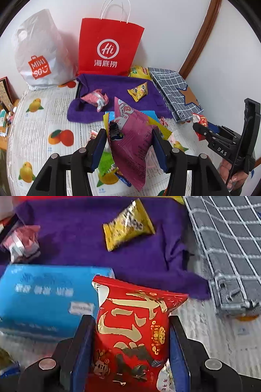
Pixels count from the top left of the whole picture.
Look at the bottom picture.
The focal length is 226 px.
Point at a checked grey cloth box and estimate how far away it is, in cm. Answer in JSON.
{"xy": [253, 234], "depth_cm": 34.8}
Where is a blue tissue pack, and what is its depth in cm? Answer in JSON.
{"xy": [41, 300], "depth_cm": 23.8}
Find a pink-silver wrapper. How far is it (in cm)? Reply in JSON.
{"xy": [22, 244], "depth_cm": 32.5}
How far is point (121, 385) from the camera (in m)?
0.098
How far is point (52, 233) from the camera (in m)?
0.419
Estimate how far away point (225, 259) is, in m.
0.288
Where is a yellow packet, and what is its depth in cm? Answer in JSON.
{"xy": [128, 230], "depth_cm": 35.8}
